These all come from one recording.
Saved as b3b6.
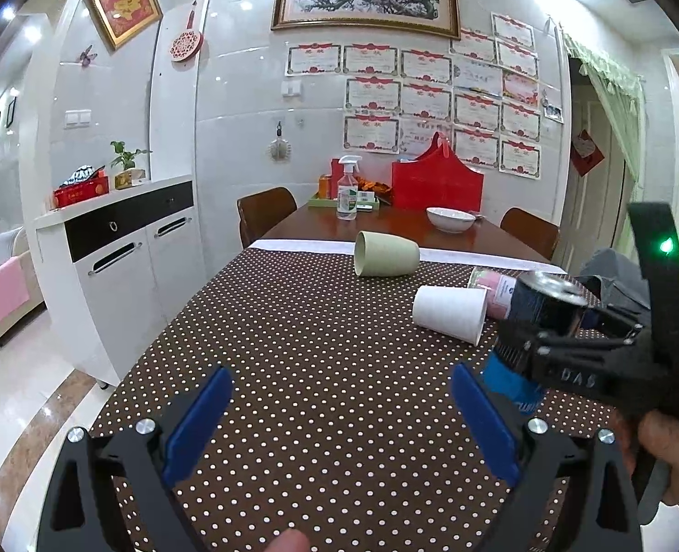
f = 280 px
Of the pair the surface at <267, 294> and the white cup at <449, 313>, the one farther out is the surface at <267, 294>.
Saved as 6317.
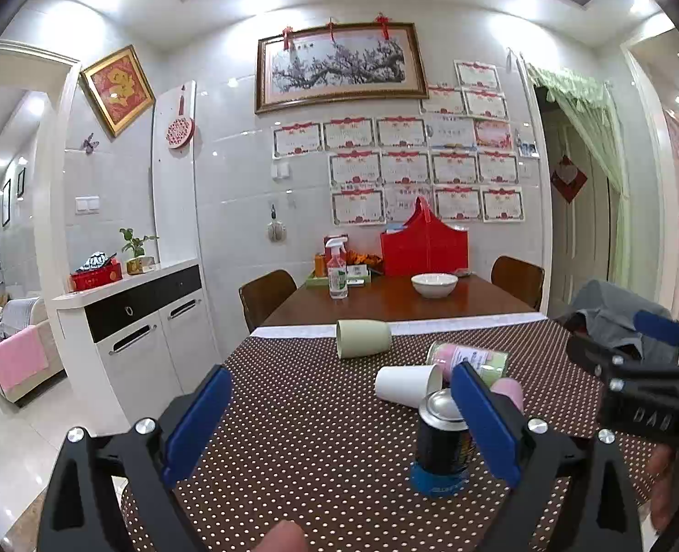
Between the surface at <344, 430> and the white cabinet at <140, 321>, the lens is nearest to the surface at <344, 430>.
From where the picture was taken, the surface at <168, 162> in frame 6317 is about 146.5cm away.
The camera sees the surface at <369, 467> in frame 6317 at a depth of 28.1cm.
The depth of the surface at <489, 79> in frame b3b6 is 105.5cm.
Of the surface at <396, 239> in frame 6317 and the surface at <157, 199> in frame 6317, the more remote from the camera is the surface at <157, 199> in frame 6317.
